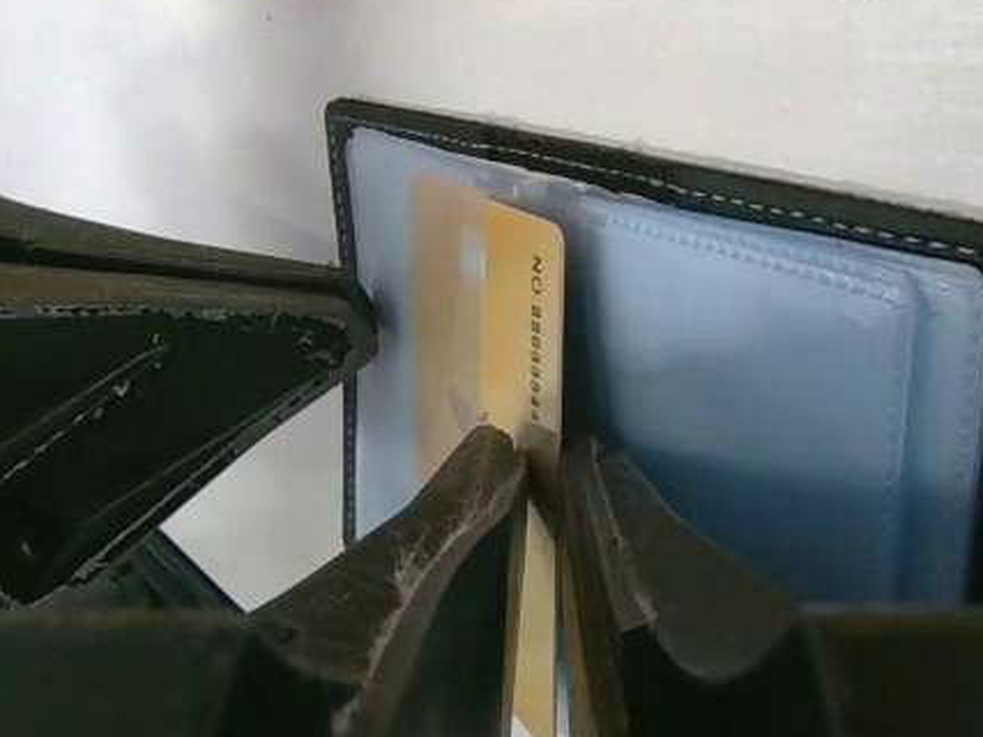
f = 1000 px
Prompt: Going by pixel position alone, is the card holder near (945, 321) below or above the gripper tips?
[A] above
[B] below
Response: A

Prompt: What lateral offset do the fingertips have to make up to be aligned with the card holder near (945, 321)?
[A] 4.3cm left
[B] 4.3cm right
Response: B

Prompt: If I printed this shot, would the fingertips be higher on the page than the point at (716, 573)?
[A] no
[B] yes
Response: B

